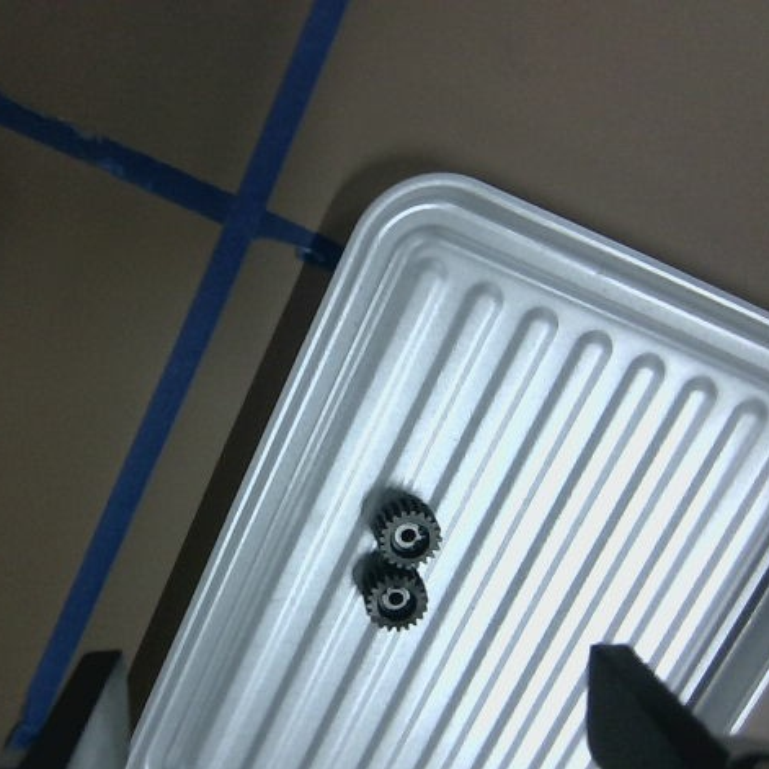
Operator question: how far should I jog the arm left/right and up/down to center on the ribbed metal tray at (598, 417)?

8.9 cm to the right and 4.1 cm up should do it.

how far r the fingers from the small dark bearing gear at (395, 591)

About 10.5 cm straight-line.

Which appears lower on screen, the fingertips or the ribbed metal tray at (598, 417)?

The fingertips are lower in the photo.

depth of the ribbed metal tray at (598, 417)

About 25.4 cm.

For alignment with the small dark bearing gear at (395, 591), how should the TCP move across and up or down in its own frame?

The sideways and vertical offset from the gripper's axis to the small dark bearing gear at (395, 591) is 2.2 cm to the right and 2.0 cm down.

